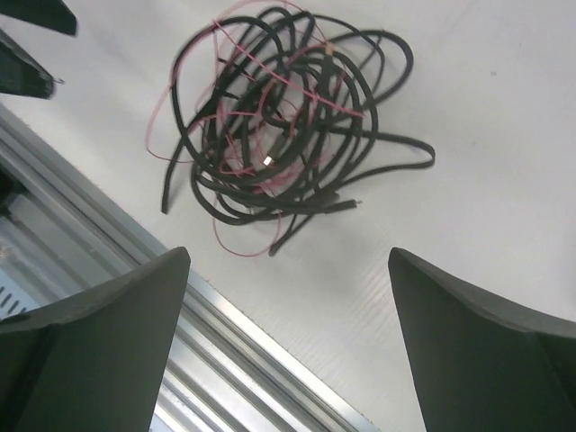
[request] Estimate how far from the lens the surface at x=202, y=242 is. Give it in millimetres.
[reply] 342mm
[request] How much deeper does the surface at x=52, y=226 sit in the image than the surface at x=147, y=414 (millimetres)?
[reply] 248mm
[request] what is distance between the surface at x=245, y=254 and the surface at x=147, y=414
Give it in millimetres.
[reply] 228mm
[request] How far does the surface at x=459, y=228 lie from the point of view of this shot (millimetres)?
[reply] 320mm
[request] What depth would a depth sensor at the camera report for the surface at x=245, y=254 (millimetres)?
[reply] 337mm
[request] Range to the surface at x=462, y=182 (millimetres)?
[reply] 323mm
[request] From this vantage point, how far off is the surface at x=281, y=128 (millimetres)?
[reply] 335mm
